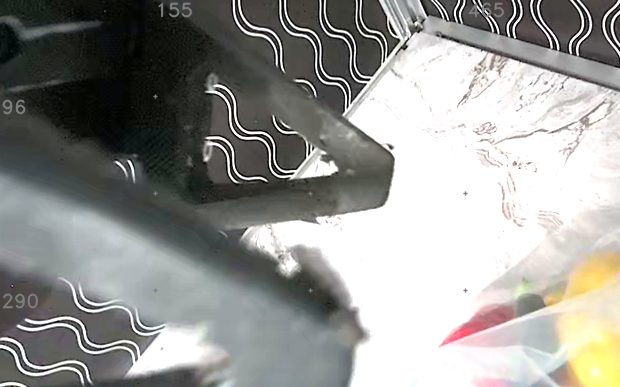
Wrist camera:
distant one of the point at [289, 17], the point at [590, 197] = The point at [289, 17]
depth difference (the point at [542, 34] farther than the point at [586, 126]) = 9.6cm
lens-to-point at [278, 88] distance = 13.8cm
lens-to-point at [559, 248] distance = 38.7cm
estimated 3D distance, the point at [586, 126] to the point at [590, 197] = 7.2cm
